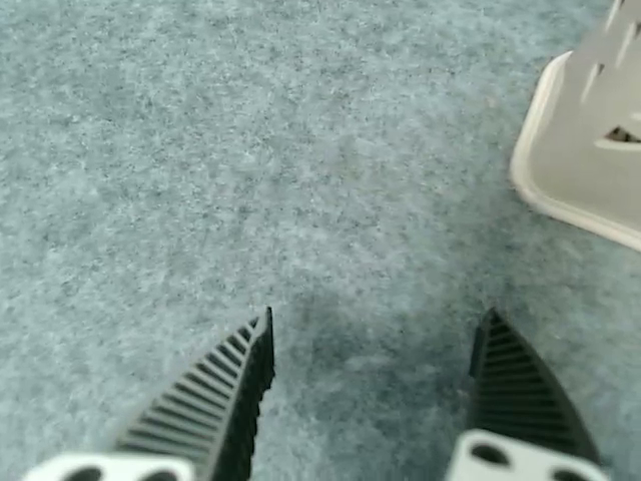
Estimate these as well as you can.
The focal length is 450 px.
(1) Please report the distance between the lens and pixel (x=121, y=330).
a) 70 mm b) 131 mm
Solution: b)
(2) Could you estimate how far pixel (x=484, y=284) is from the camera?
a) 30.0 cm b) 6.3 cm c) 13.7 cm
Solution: c)
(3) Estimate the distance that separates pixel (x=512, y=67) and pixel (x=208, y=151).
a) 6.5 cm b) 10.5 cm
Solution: b)
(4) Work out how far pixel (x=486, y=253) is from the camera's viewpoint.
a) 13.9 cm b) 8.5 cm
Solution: a)
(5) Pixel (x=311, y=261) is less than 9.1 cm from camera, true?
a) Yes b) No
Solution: b)
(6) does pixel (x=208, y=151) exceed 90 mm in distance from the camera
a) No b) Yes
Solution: b)
